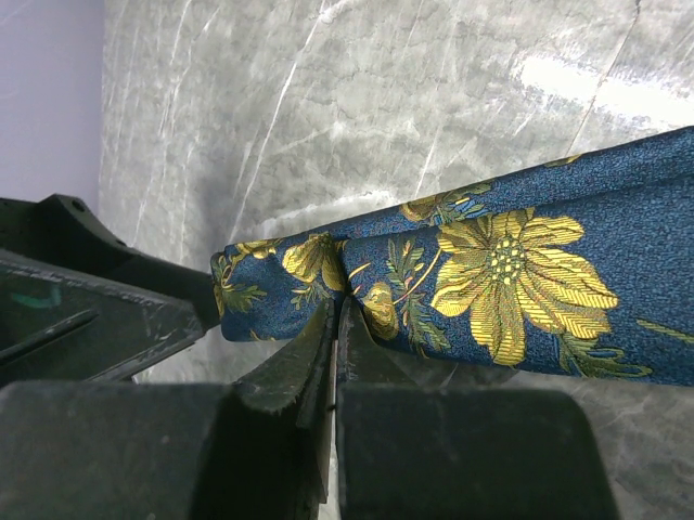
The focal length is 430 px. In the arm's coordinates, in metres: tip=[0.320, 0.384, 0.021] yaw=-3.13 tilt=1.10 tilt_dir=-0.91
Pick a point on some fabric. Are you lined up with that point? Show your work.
Fabric: at (550, 268)
Where the gripper would land, going straight down: (360, 307)
Error right in the image: about 0.076 m
Error up in the image: about 0.022 m
Image right, in the arm's axes = (cos(yaw), sin(yaw)) = (cos(-3.13), sin(-3.13)) = (-1.000, -0.012)
Image up, in the arm's axes = (-sin(yaw), cos(yaw)) = (0.012, -1.000)
Move = error right * image right + error up * image up = 0.076 * (-1.000, -0.012) + 0.022 * (0.012, -1.000) = (-0.076, -0.023) m
Target = tip + move = (0.320, 0.384) + (-0.076, -0.023) = (0.244, 0.361) m
Length of the move = sqrt((-0.076)^2 + (-0.023)^2) = 0.079 m
Lined up (within 0.02 m)? 0.079 >= 0.02, so no
